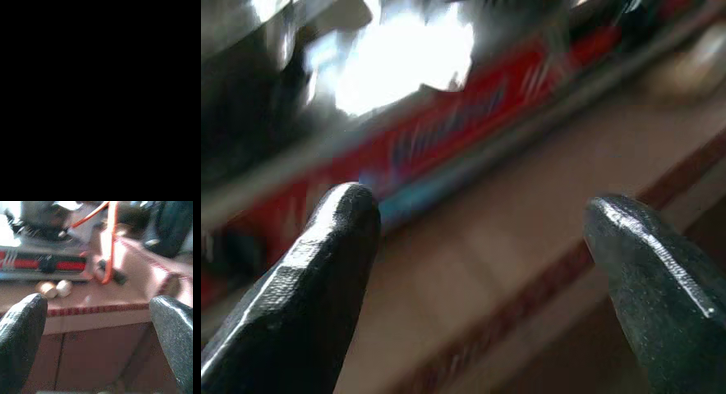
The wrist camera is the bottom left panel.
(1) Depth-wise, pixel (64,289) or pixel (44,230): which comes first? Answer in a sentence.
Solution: Checking pixel (64,289) against pixel (44,230), the one with less depth is pixel (64,289).
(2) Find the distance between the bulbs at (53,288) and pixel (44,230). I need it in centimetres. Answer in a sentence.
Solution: The actual distance between the bulbs at (53,288) and pixel (44,230) is close to 20.7 cm.
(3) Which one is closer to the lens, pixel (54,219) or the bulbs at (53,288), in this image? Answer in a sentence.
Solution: Of the two, pixel (54,219) and the bulbs at (53,288), the one nearest the camera is the bulbs at (53,288).
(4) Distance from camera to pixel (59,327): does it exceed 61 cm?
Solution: no
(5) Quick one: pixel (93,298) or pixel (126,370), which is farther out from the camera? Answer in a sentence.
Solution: When pixel (126,370) and pixel (93,298) are compared by camera distance, the farther is pixel (126,370).
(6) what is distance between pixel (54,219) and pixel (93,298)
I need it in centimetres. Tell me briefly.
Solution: The 3D distance between pixel (54,219) and pixel (93,298) comes to 26.9 cm.
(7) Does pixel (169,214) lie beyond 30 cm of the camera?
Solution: yes
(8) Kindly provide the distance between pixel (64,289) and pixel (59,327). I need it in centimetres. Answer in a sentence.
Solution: A string stretched from pixel (64,289) to pixel (59,327) would measure 9.9 cm.
